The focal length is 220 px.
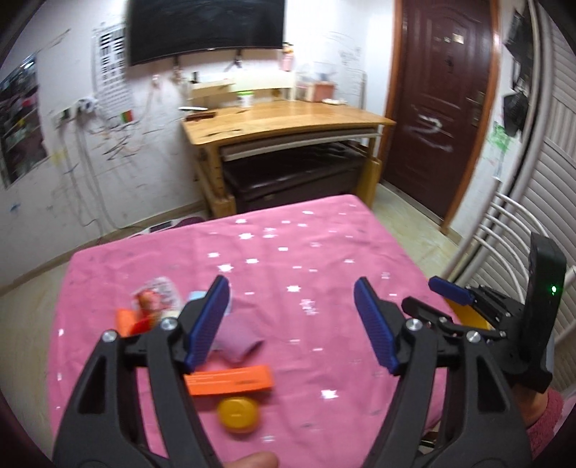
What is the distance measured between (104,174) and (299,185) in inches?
49.63

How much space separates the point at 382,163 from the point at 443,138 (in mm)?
677

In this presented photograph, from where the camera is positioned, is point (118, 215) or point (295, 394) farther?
point (118, 215)

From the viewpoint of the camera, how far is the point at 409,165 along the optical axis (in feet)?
5.588

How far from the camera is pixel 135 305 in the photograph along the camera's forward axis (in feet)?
0.735

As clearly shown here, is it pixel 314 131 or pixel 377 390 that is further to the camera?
pixel 314 131

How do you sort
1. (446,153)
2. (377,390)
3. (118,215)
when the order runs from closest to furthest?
1. (377,390)
2. (118,215)
3. (446,153)

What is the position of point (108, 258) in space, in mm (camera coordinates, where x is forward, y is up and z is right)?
(280, -52, -310)

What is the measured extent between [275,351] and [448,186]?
181.7 cm

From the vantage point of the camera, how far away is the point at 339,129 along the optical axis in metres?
1.046

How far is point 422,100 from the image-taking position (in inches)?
52.82

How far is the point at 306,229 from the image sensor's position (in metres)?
0.356

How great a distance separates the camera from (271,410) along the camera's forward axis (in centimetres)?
15.6

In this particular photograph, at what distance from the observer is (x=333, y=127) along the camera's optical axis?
1017 millimetres

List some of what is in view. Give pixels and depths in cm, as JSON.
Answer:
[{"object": "orange box", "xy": [229, 385], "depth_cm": 15.4}]

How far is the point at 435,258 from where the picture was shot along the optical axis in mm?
1321

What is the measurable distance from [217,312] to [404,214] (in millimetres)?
1873

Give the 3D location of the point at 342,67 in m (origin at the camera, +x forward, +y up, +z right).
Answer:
(1.480, 1.344, 0.435)
